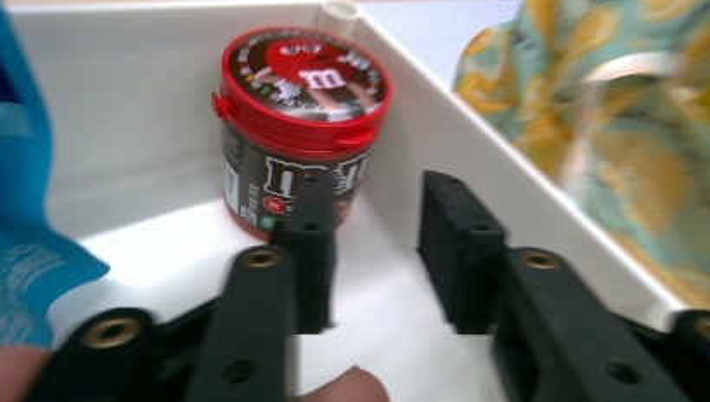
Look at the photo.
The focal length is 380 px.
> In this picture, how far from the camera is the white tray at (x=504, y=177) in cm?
Its depth is about 13.4 centimetres.
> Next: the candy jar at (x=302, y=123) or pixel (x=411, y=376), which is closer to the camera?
Looks like the candy jar at (x=302, y=123).
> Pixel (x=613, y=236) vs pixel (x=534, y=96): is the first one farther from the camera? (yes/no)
no
